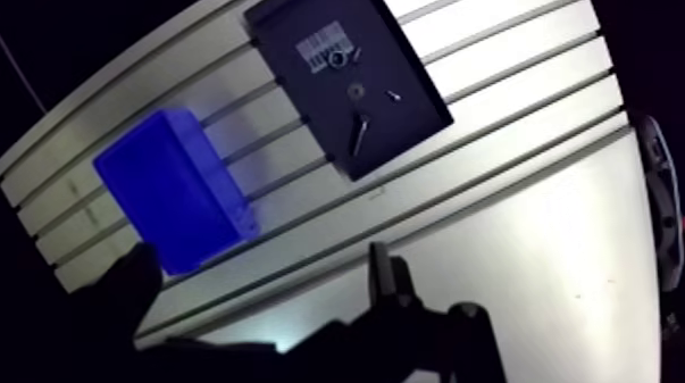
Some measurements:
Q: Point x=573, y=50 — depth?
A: Approx. 0.440 m.
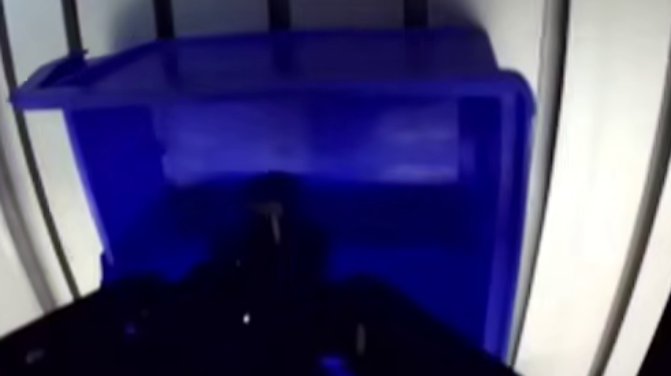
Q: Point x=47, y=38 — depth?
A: Approx. 0.210 m.
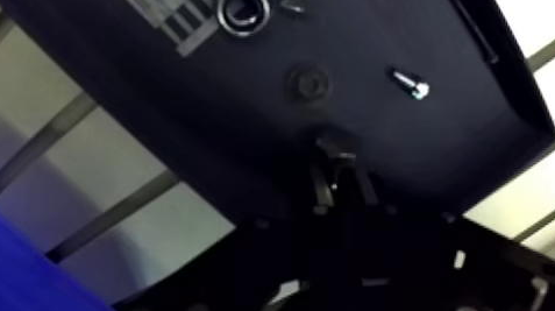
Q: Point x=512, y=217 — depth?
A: Approx. 0.221 m.
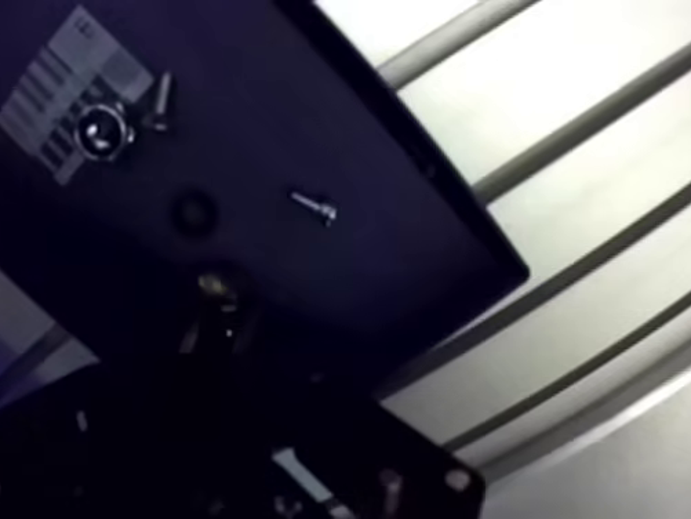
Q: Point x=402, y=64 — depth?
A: Approx. 0.158 m.
